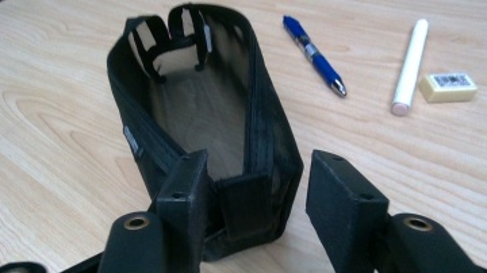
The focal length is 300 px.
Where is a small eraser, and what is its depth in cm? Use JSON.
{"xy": [448, 88], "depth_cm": 22.5}
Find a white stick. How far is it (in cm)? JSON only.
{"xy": [409, 64], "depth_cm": 25.2}
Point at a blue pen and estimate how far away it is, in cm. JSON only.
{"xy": [314, 57], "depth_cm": 27.3}
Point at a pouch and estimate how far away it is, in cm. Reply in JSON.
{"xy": [214, 122], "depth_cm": 23.9}
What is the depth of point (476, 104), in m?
0.228
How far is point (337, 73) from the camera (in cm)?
25.3
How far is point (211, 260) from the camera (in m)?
0.163
